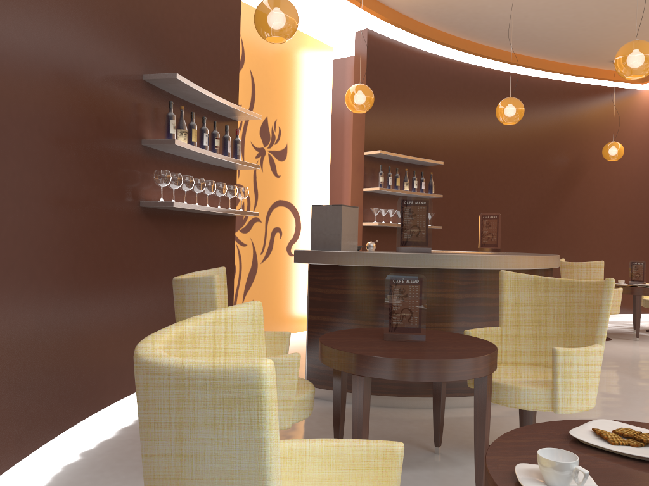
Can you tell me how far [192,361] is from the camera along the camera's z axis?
758 millimetres

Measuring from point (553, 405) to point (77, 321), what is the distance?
8.42ft

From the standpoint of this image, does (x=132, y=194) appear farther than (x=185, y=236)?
No

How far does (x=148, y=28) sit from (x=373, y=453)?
3.48 m

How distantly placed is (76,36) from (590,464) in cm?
311

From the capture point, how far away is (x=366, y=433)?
247 centimetres

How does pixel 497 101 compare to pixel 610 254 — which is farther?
pixel 610 254

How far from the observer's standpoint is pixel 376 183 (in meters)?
7.07

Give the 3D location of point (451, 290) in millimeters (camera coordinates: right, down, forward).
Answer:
(895, 337, 3960)

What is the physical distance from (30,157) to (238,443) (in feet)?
7.95

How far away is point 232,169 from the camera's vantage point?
505 centimetres

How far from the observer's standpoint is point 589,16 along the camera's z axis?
6877mm

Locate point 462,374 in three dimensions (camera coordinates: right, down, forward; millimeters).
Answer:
(591, 566, 2408)

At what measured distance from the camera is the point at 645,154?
9289 millimetres

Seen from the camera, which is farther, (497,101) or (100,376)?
(497,101)

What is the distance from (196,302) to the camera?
2.37m

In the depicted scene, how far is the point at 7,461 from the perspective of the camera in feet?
8.28

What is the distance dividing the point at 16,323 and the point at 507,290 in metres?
2.66

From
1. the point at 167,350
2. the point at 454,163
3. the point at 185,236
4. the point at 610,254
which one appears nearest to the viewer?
the point at 167,350

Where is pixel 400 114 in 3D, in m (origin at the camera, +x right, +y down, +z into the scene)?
(0.99, -1.68, 7.37)

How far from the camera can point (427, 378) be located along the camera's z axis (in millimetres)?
2368

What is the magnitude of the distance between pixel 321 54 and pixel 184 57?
3389 millimetres

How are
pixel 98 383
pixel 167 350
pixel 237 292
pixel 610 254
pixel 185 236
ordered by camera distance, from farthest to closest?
pixel 610 254 > pixel 237 292 > pixel 185 236 > pixel 98 383 > pixel 167 350
